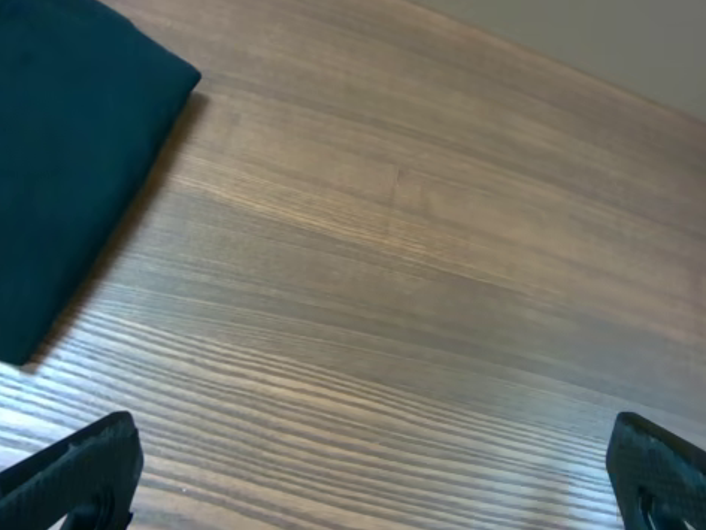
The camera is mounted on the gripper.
**I need to know if the spot at pixel [300, 156] is closer than 10 in to the camera. Answer yes or no.**
no

**Estimate the camera's range to the spot at pixel [412, 185]. Tell me briefly.**
Estimated at 19.1 in.

**Where along the depth axis is the spot at pixel [64, 460], counting from the camera? Answer in a sentence.**
It's roughly 3.0 in from the lens.

**The spot at pixel [105, 290] vs the spot at pixel [344, 175], which is nearer the lens? Answer in a sentence.**
The spot at pixel [105, 290] sits closer.

